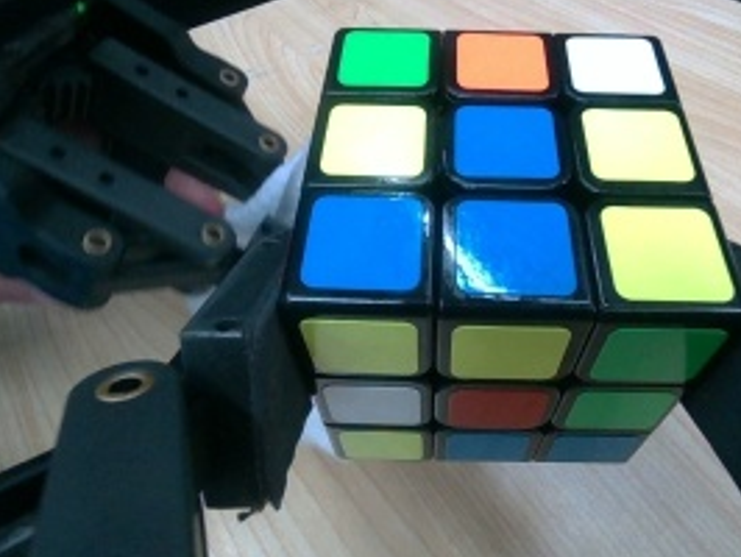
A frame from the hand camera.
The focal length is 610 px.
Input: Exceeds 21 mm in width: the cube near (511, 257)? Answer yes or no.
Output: yes
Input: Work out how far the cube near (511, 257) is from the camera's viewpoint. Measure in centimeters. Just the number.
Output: 7
